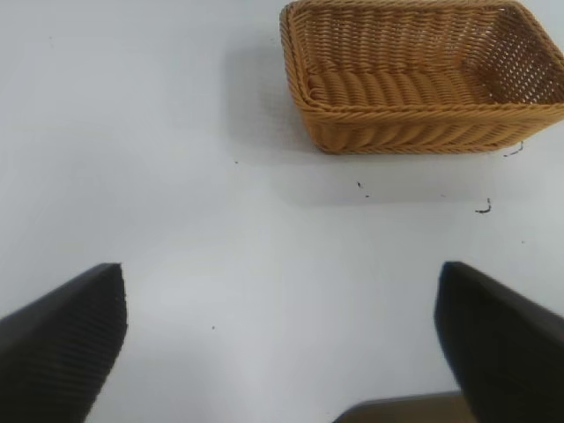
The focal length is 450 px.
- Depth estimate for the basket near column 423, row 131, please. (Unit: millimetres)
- ~358 mm
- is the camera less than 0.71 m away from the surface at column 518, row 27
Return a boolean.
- true
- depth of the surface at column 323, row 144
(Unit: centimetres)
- ~37.7 cm
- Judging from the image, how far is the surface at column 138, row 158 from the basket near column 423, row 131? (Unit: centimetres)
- ~23.1 cm
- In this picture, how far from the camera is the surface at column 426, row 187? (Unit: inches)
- ~15.0 in
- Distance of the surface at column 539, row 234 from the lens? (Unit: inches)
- ~14.2 in
